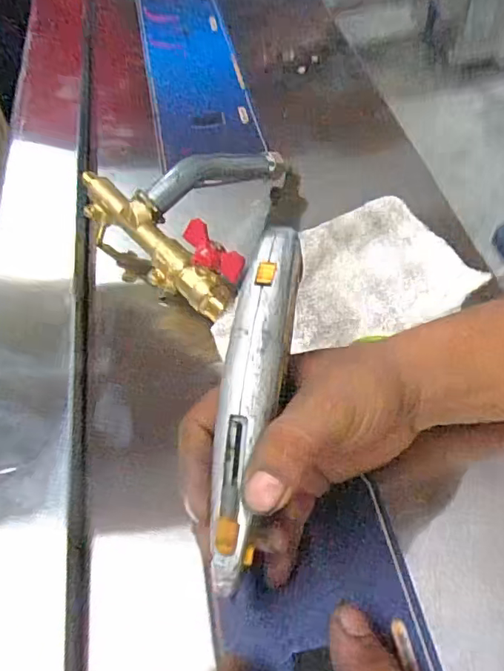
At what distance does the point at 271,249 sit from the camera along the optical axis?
0.24 metres

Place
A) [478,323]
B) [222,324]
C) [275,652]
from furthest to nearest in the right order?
[222,324]
[478,323]
[275,652]

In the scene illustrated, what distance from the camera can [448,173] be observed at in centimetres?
174.5

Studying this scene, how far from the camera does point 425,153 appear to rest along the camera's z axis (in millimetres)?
1664

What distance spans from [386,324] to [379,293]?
0.071 feet

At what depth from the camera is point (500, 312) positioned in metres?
0.28

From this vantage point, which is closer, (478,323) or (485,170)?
(478,323)

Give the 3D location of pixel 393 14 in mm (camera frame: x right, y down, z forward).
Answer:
(569, -1287, 2148)

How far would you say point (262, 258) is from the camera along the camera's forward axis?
0.799 feet

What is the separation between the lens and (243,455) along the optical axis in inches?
8.76

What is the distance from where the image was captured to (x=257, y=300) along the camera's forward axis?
23.4cm

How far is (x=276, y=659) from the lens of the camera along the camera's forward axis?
243 millimetres

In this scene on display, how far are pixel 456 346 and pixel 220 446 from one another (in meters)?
0.13

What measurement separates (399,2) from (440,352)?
7.905ft

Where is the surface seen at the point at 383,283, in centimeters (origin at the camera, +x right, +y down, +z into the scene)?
(8.8, -3.5, 35.7)

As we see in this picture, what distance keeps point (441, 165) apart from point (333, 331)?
5.159ft

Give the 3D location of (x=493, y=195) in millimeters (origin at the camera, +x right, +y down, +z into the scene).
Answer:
(802, -463, 1777)

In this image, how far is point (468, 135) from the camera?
5.560 feet

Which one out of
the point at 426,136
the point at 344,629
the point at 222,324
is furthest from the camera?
the point at 426,136

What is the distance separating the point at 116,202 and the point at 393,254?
197 mm

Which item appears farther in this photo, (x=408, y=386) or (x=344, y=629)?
(x=408, y=386)

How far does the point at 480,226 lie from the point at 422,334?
1704 millimetres

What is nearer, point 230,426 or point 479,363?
point 230,426
